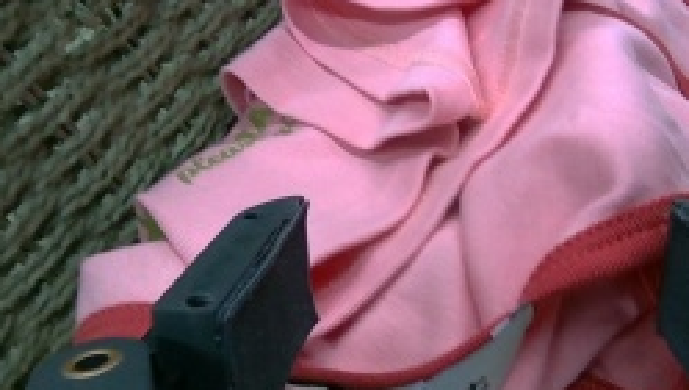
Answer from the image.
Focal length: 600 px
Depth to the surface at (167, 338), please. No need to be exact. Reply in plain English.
From where the picture was taken, the surface at (167, 338) is about 0.07m away.

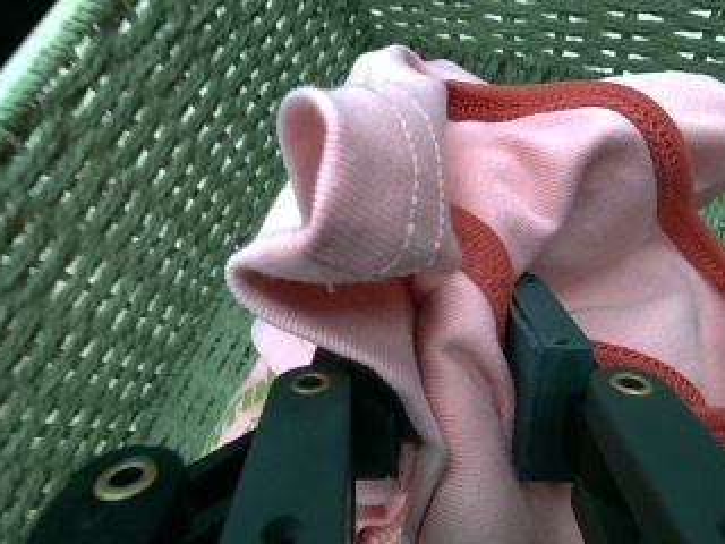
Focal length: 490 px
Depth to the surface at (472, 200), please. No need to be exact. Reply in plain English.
From where the picture was taken, the surface at (472, 200) is about 0.09m away.

